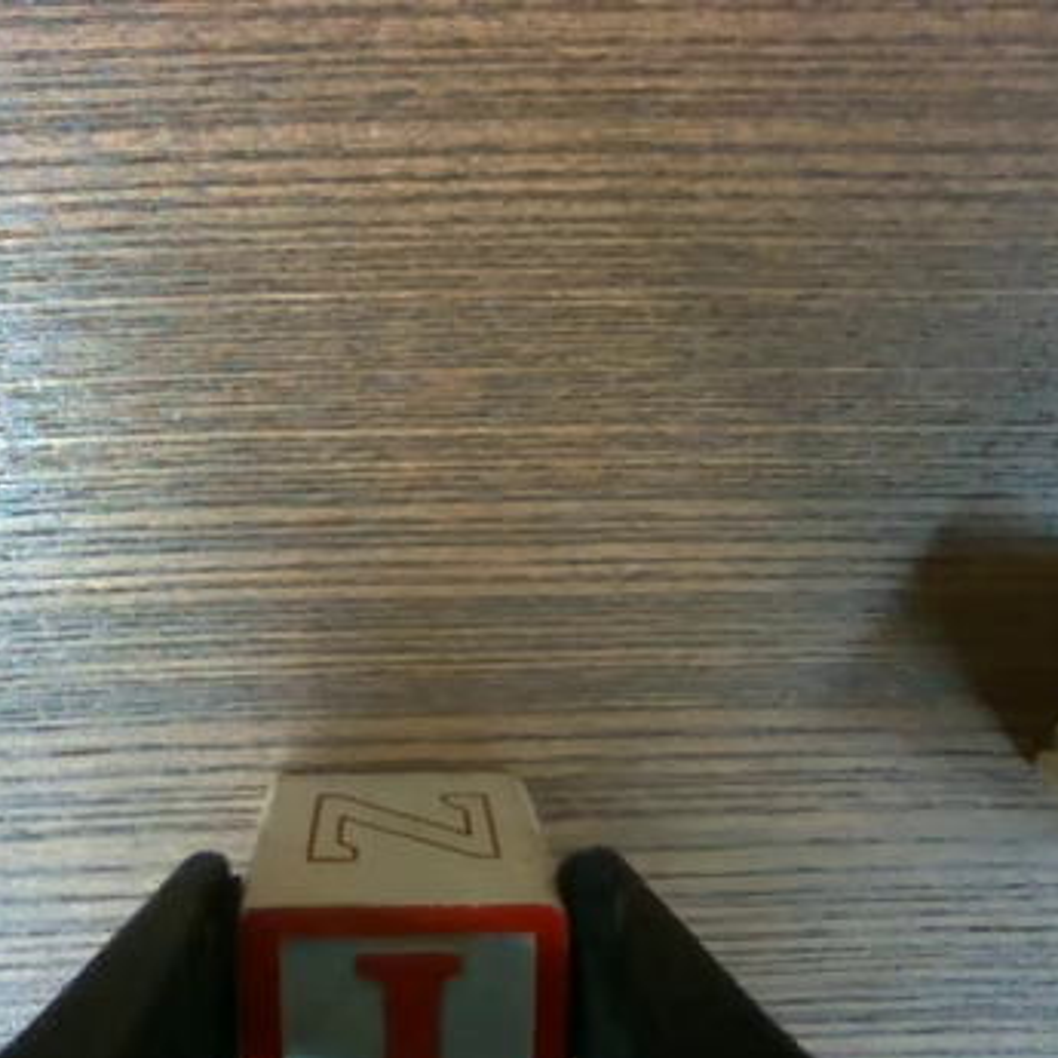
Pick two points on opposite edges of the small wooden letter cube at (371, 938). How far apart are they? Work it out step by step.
Real size ≈ 2.6 cm
Edge pixels: (240, 938), (565, 938)
Size in pixels = 565 - 240 = 325 px
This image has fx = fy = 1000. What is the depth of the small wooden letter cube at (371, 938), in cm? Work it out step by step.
Distance from the camera = focal length · real size / size in pixels = 1000 · 2.6 / 325 = 8.0 cm
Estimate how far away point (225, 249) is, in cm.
10.8
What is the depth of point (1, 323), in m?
0.109
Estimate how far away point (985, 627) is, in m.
0.115
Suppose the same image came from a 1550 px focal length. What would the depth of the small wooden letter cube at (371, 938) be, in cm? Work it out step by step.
Distance from the camera = focal length · real size / size in pixels = 1550 · 2.6 / 325 = 12.4 cm
